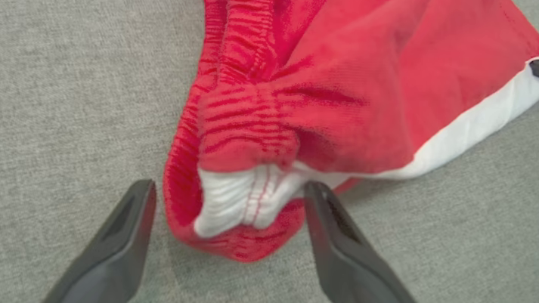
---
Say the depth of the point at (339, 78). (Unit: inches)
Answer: roughly 3.7 inches
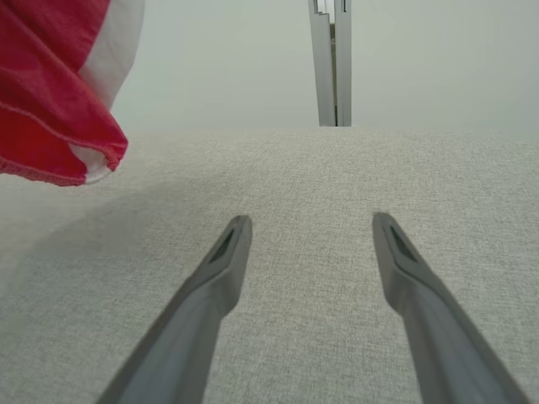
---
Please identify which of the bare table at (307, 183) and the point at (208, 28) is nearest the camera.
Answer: the bare table at (307, 183)
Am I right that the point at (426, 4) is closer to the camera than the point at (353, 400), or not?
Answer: no
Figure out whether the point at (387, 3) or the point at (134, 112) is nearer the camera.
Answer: the point at (387, 3)
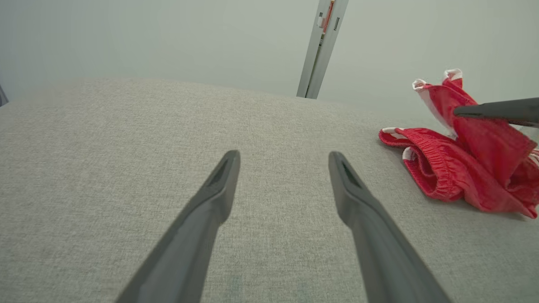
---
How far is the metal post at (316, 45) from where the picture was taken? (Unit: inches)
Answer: roughly 25.8 inches
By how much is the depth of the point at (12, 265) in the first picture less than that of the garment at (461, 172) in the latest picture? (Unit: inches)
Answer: 5.1 inches
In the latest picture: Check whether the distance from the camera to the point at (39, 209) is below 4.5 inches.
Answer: no
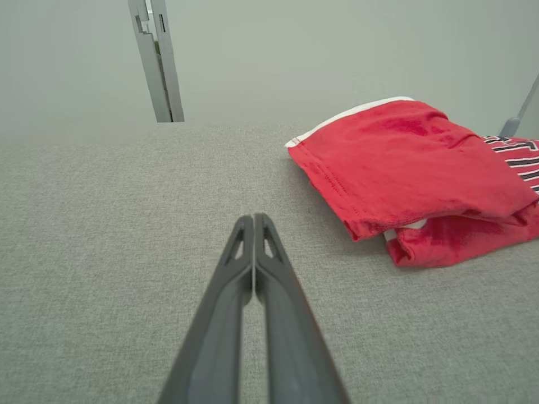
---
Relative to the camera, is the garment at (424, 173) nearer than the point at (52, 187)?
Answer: yes
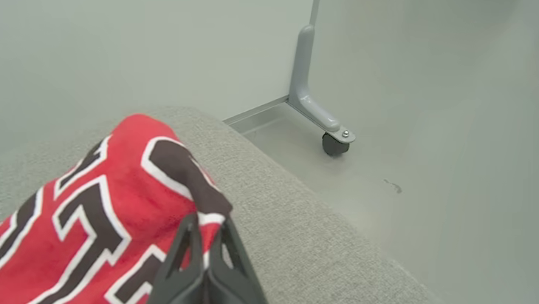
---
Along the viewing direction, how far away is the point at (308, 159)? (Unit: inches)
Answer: roughly 36.1 inches
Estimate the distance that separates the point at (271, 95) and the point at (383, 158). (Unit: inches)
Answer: roughly 11.7 inches
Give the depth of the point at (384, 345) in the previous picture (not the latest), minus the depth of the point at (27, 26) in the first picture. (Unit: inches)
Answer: 1.3 inches
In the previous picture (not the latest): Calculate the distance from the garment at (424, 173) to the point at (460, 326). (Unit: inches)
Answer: roughly 4.2 inches
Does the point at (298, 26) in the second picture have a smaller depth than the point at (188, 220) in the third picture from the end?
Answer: no
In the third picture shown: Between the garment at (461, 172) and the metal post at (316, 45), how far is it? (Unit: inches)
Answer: roughly 21.8 inches
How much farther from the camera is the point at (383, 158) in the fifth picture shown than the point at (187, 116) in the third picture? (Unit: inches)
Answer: 24.1 inches
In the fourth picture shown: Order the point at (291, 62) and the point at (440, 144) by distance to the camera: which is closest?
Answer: the point at (440, 144)
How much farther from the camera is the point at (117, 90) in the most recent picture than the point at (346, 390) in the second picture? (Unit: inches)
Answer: 19.3 inches
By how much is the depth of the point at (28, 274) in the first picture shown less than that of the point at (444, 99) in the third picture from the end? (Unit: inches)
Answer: 5.9 inches
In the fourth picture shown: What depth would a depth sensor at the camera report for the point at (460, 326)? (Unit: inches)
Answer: roughly 7.3 inches
